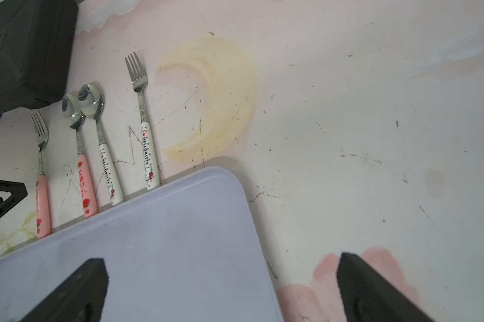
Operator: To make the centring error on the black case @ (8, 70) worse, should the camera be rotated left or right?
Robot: Right.
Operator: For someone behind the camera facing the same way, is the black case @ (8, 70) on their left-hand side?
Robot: Yes.
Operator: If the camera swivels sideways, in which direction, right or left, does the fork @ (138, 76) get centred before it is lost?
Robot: Left.
